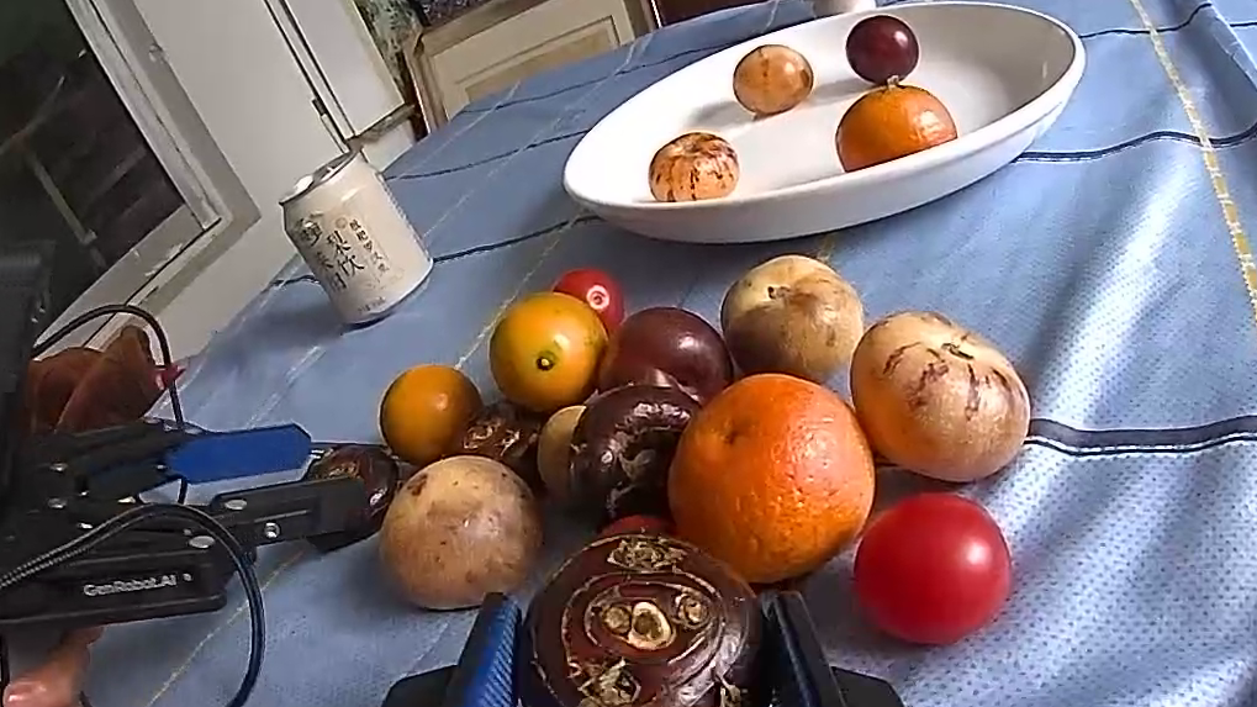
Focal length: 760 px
Picture a shutter sliding down over the image from the top. Which gets covered first: the dark purple round fruit at (885, 51) or the orange at (549, 346)?
Options: the orange | the dark purple round fruit
-> the dark purple round fruit
To make space for a caption beside the small red tomato at (933, 563), away from the orange at (549, 346), should the image be padded on the left or right edge?
Options: left | right
-> right
Is the strip of image to the left of the small red tomato at (933, 563) narrower than the strip to its right?
Options: no | yes
-> no
Tapping the orange at (549, 346) on its left side as the camera sees it: will that move the orange at (549, 346) away from the tan fruit at (796, 318)?
Options: no | yes
-> no
